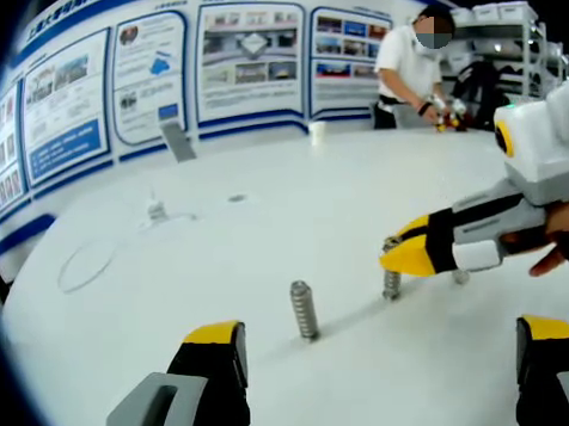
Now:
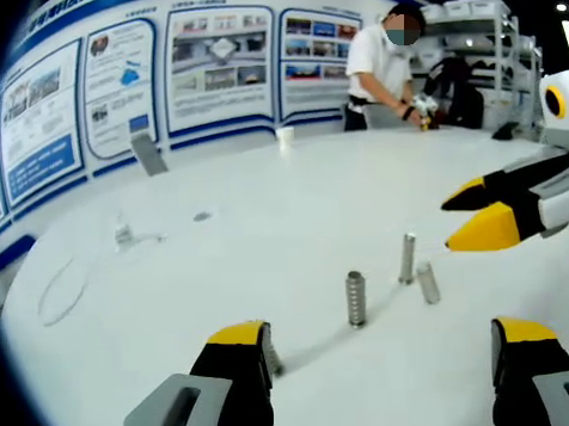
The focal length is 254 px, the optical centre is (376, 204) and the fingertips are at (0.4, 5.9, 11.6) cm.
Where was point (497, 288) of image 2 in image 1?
[521, 281]
